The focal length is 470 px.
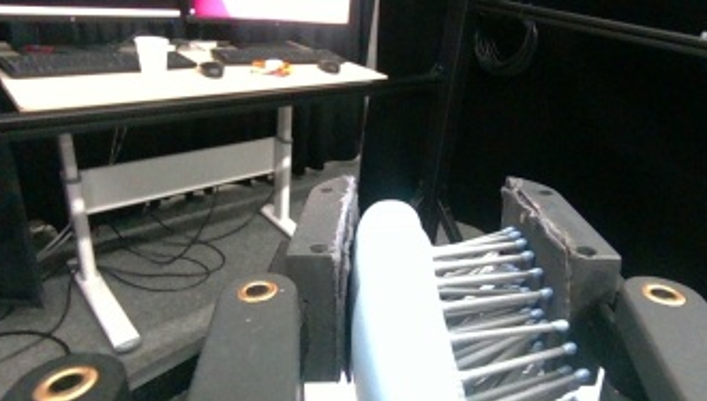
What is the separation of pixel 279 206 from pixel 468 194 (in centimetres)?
76.8

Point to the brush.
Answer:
(397, 337)

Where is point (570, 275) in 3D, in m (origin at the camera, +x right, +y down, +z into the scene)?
(0.038, 0.013, 0.079)

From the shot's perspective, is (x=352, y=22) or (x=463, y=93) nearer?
(x=463, y=93)

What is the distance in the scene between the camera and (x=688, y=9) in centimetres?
101.0

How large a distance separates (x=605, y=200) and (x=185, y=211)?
1.601 m

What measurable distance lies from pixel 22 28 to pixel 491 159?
1415mm

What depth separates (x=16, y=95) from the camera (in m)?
0.969

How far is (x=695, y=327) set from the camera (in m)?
0.063

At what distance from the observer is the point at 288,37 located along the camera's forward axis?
67.67 inches

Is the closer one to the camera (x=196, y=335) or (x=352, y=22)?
(x=196, y=335)

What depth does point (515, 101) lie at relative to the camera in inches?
55.65

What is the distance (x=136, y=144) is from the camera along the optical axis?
64.91 inches

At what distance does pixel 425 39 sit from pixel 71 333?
136.8 centimetres

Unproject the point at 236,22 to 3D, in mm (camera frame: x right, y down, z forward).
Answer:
(-367, -565, 1488)

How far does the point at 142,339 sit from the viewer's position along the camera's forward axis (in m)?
1.403

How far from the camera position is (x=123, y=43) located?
4.463ft

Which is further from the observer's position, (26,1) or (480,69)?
(480,69)
